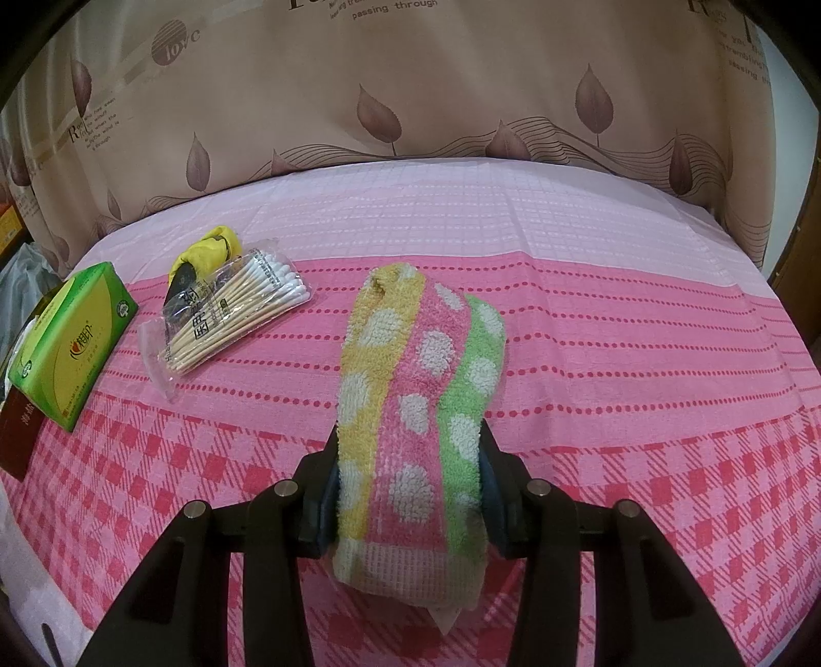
Input: Determine whether the rolled towel is narrower than 3 in.
(A) Yes (B) No
Output: (A)
Input: What depth would a depth sensor at the camera report for the rolled towel?
(A) 3.6 in (B) 0.9 in (C) 7.3 in (D) 1.8 in
Output: (A)
Input: What's the distance between the pink checked cloth at (642, 409) and the leaf-print curtain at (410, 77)?
(A) 13.8 in (B) 29.6 in
Output: (A)
